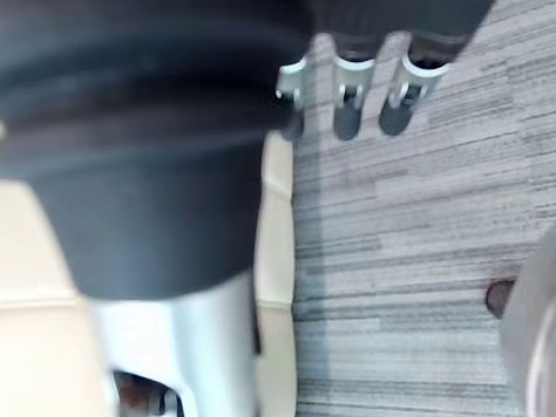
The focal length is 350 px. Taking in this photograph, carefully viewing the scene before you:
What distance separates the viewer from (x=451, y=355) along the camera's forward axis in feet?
1.669

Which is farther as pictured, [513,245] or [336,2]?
[513,245]

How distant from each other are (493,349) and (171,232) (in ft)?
1.862

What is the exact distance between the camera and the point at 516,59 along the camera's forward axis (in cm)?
56.1

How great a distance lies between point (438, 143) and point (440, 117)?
48 millimetres

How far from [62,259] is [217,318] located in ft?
0.101

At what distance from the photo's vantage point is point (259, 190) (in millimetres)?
69

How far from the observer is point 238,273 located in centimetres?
6.9

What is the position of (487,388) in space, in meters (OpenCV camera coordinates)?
(0.295, 0.254, 0.478)

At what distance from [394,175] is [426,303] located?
0.224 m

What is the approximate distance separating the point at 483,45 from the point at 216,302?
0.710 m

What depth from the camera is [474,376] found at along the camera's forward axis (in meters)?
0.488

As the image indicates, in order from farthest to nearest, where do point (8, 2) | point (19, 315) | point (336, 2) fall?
point (19, 315) > point (336, 2) > point (8, 2)

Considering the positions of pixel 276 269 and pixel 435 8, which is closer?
pixel 435 8

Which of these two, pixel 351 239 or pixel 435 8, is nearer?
pixel 435 8

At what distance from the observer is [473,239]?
0.524 meters

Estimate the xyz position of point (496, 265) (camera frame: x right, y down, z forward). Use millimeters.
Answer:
(319, 83, 499)

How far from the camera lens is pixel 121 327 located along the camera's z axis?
0.068 meters

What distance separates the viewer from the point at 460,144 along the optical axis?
57.0 cm

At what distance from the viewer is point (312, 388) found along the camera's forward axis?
1.981 feet

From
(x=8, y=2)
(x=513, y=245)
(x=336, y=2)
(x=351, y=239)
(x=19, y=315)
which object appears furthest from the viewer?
(x=351, y=239)

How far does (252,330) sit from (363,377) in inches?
22.46

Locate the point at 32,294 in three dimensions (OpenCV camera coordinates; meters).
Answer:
(-0.268, 0.094, 0.389)
